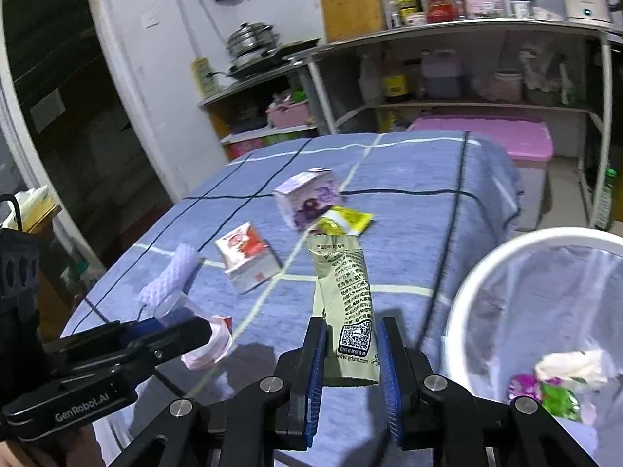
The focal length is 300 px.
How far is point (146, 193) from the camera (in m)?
2.563
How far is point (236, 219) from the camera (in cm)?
43.0
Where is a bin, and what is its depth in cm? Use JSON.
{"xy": [550, 290], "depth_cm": 26.1}
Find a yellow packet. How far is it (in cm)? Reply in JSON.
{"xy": [341, 220], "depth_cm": 30.9}
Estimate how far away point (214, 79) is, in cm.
130.1
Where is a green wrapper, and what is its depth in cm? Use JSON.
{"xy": [341, 299], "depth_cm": 13.1}
